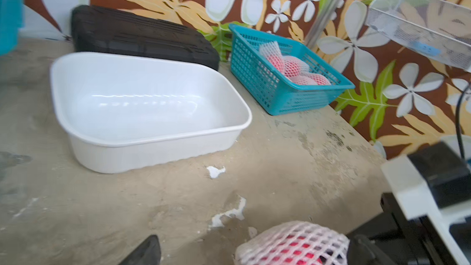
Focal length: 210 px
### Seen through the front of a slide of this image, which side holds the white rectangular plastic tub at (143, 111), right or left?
Left.

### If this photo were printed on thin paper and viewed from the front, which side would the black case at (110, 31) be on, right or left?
Left.

